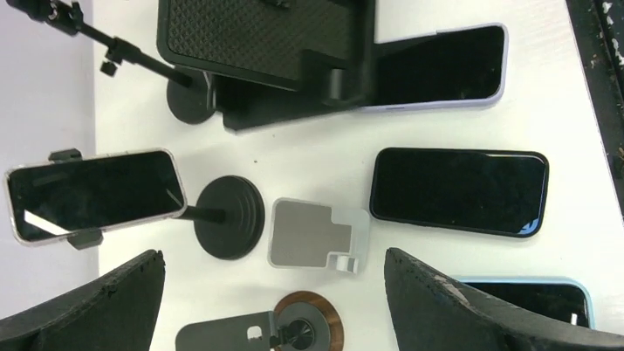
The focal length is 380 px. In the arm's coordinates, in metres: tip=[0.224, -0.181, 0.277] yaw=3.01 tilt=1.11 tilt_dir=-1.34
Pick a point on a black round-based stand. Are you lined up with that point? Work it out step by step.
Black round-based stand: at (227, 214)
Going straight down, the gripper lands at: (433, 254)
Gap right in the image: about -0.246 m
Gap up in the image: about 0.053 m
Image right, in the arm's axes = (cos(yaw), sin(yaw)) = (cos(3.01), sin(3.01)) = (-0.991, 0.131)
Image up, in the arm's axes = (-sin(yaw), cos(yaw)) = (-0.131, -0.991)
Move = gap right * image right + gap up * image up = -0.246 * (-0.991, 0.131) + 0.053 * (-0.131, -0.991) = (0.237, -0.085) m
Target = tip + move = (0.224, -0.181) + (0.237, -0.085) = (0.461, -0.266) m
Distance to move = sqrt(0.237^2 + (-0.085)^2) = 0.252 m
Lined up (within 0.02 m)? 0.252 >= 0.02, so no
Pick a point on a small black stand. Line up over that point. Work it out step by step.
Small black stand: at (85, 239)
Going straight down, the gripper lands at: (433, 254)
Gap right in the image: about -0.247 m
Gap up in the image: about 0.015 m
Image right, in the arm's axes = (cos(yaw), sin(yaw)) = (cos(3.01), sin(3.01)) = (-0.991, 0.131)
Image up, in the arm's axes = (-sin(yaw), cos(yaw)) = (-0.131, -0.991)
Move = gap right * image right + gap up * image up = -0.247 * (-0.991, 0.131) + 0.015 * (-0.131, -0.991) = (0.243, -0.047) m
Target = tip + move = (0.224, -0.181) + (0.243, -0.047) = (0.467, -0.228) m
Distance to move = sqrt(0.243^2 + (-0.047)^2) = 0.248 m
Lined up already (within 0.02 m)? 0.248 >= 0.02, so no
